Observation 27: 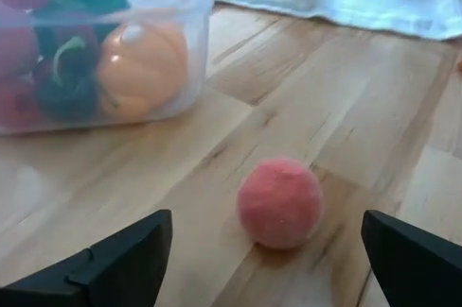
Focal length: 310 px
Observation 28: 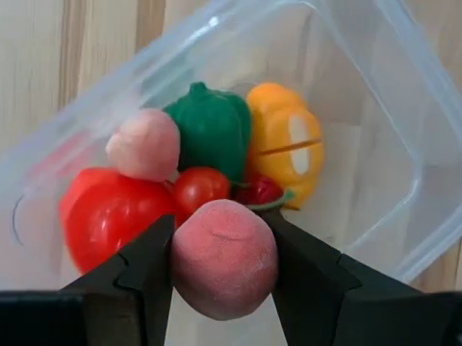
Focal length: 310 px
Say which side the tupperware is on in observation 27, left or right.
left

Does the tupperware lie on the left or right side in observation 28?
right

